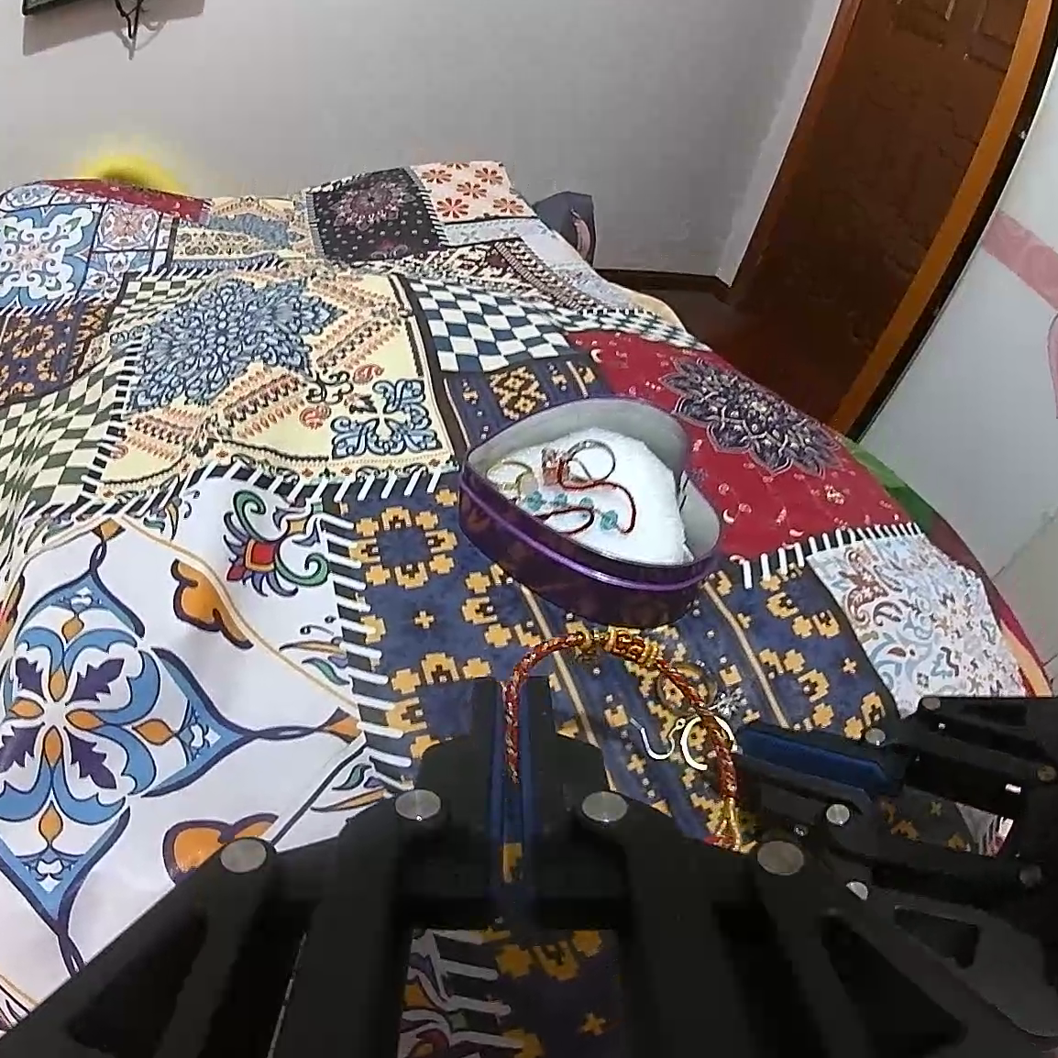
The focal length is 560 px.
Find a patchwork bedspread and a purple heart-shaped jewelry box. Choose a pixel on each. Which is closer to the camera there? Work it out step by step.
Patchwork bedspread: pixel (180, 597), depth: about 15.6 cm
Purple heart-shaped jewelry box: pixel (592, 585), depth: about 19.2 cm
Comparison: 15.6 < 19.2
Closer: patchwork bedspread
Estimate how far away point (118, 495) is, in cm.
18.9
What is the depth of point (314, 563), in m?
0.201
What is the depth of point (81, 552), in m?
0.157
